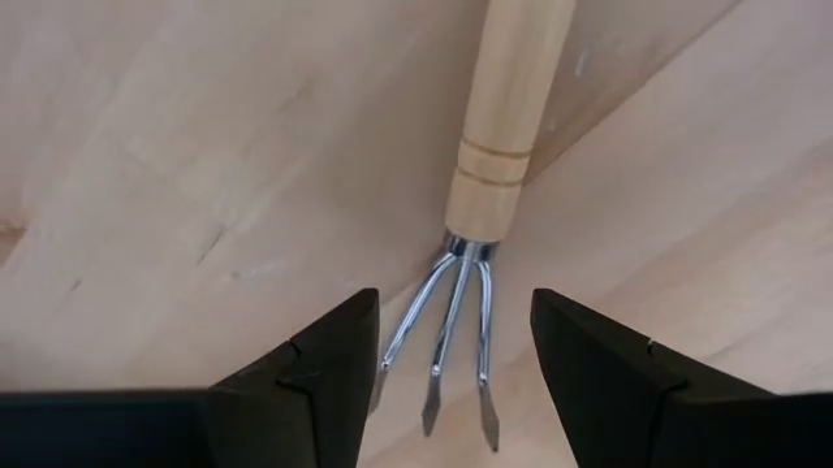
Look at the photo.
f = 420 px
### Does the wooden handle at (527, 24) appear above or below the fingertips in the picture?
Above

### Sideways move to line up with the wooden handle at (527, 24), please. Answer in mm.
14 mm to the right

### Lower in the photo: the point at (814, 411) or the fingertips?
The point at (814, 411)

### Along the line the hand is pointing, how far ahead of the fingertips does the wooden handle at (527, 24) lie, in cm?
About 0.9 cm

